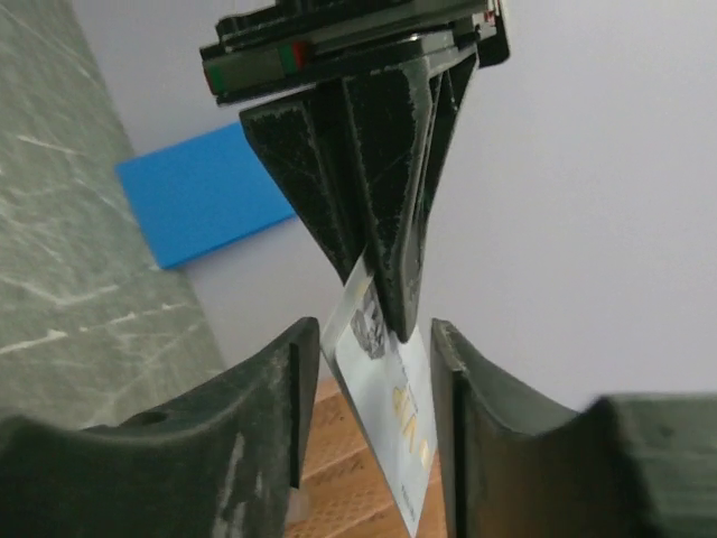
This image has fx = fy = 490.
Input: Distance of the point at 615,238 from the lens? I need it in inches. Digits only.
Output: 27.5
Input: Is the point at 701,188 less than 12 inches from the camera? Reply YES or NO.
Output: NO
Input: camera to the point at 388,261 distance pls
I need it in inches. Digits only.
Output: 5.6
Input: Is it the point at 454,222 or the point at 27,223 that's closer to the camera?
Output: point at 27,223
Input: How far does the camera sit from the point at 515,103? I need it in inches. Digits only.
Output: 27.7
Input: How far does the camera sit from the point at 156,209? I need it in inches. Digits only.
Output: 28.0
